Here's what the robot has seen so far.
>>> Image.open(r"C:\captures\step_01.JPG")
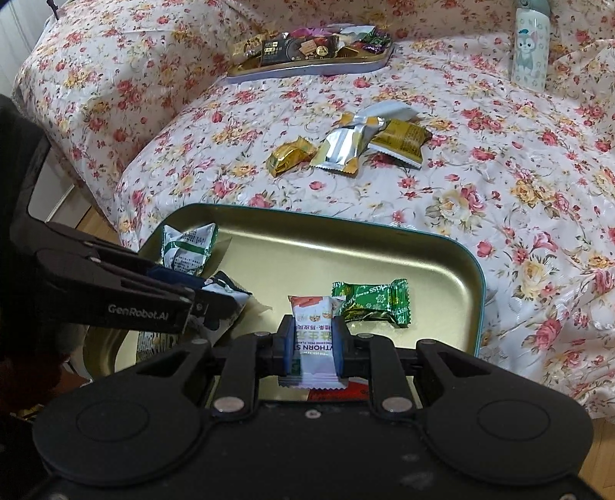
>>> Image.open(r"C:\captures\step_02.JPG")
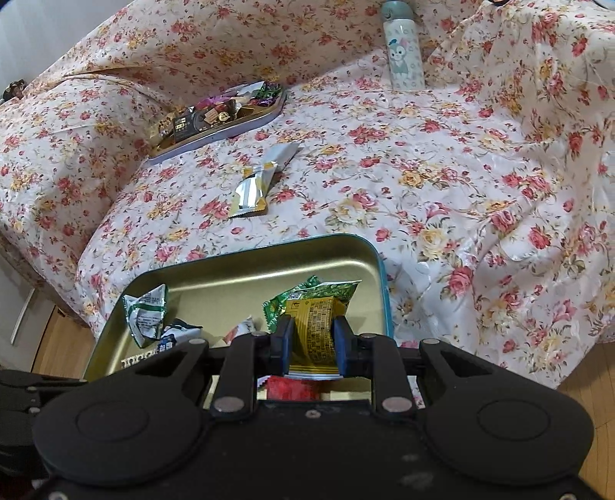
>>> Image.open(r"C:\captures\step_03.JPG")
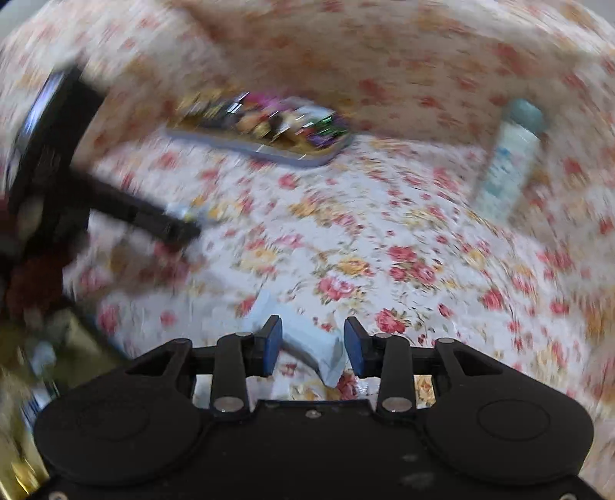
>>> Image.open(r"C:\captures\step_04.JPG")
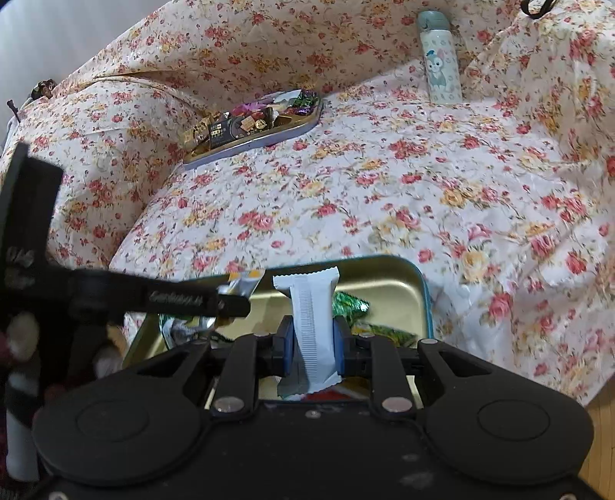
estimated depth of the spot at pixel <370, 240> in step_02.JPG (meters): 0.262
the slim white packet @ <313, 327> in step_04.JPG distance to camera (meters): 0.127
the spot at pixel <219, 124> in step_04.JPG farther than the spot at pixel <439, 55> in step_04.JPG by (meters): 0.118
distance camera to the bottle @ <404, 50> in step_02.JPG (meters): 0.416
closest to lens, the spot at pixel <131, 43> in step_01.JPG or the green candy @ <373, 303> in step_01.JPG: green candy @ <373, 303> in step_01.JPG
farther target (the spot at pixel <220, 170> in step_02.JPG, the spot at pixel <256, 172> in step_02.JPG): spot at pixel <220, 170> in step_02.JPG
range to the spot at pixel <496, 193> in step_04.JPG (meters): 0.272
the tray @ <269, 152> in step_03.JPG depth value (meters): 0.373
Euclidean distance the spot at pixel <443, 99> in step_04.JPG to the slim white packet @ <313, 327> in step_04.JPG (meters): 0.508
